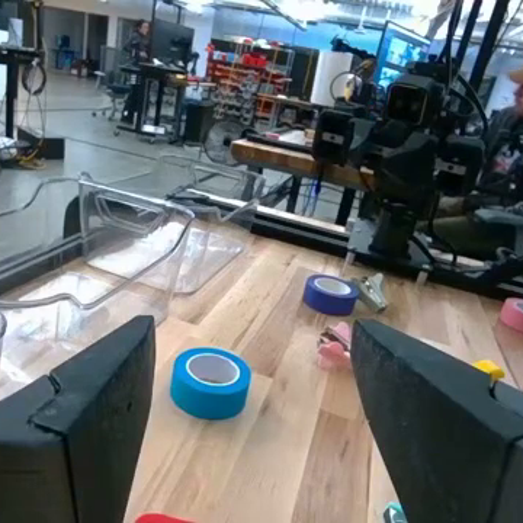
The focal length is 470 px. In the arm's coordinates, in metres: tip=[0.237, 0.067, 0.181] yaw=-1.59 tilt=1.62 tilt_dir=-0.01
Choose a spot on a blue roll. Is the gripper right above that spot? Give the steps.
Blue roll: pixel (211, 381)
Spot straight below the gripper: below the image
Gap right in the image ≈ 0.011 m
Gap up in the image ≈ 0.224 m
Image right, in the arm's axes = (cos(yaw), sin(yaw)) = (cos(-1.59), sin(-1.59)) = (-0.019, -1.000)
Image up, in the arm's axes = (-sin(yaw), cos(yaw)) = (1.000, -0.019)
Move = gap right × image right + gap up × image up = 0.011 × (-0.019, -1.000) + 0.224 × (1.000, -0.019) = (0.224, -0.015) m
Target = tip + move = (0.237, 0.067) + (0.224, -0.015) = (0.461, 0.052) m
Length of the move = √(0.224² + (-0.015)²) = 0.225 m
Lined up (within 0.02 m)? 0.225 ≥ 0.02, so no
